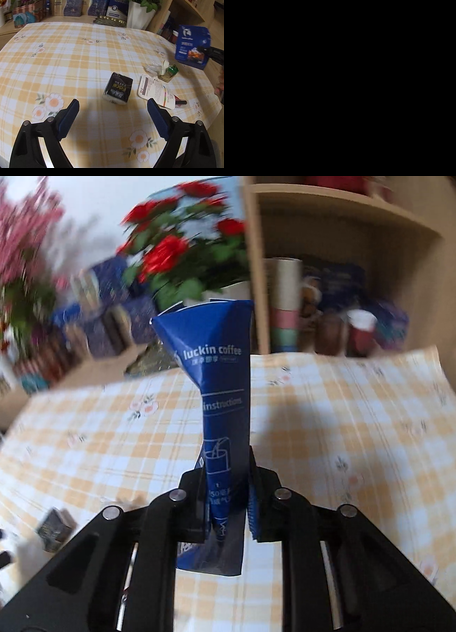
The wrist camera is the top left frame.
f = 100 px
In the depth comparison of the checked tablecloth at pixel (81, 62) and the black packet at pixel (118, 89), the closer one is the black packet.
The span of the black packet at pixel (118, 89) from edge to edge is 5.0 cm.
